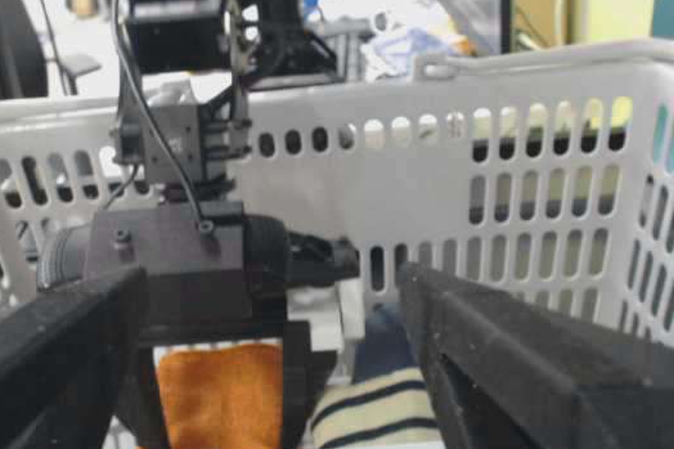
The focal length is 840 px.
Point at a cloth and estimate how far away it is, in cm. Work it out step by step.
Position in the image: (220, 395)
Edges: (163, 406), (281, 397)
Size in pixels = √((281 - 163)² + (406 - 397)²) = 118 px
Physical size ≈ 4.9 cm
Depth = focal length · physical size / size in pixels = 840 · 4.9 / 118 = 34.9 cm
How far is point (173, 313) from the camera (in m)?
0.29
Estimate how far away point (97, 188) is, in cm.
46.8
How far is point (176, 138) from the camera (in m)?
0.32
